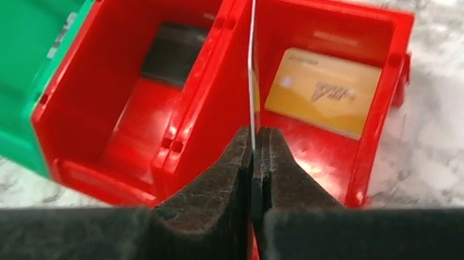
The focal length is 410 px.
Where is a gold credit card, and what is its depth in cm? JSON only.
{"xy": [324, 86], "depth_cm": 32.3}
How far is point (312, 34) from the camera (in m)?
0.303
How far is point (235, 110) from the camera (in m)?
0.299
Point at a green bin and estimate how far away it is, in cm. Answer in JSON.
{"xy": [7, 54], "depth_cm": 38.3}
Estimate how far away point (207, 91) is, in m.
0.264
